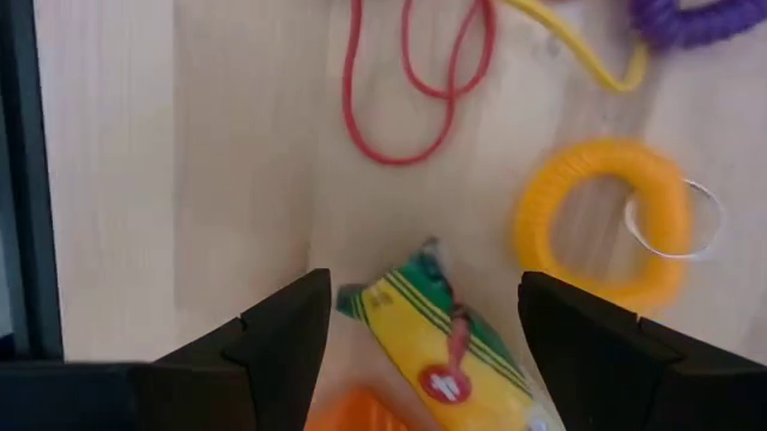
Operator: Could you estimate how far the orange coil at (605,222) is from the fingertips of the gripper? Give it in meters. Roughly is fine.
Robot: 0.06 m.
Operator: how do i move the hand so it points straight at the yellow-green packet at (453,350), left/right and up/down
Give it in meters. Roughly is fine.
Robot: 0.01 m to the right, 0.01 m down.
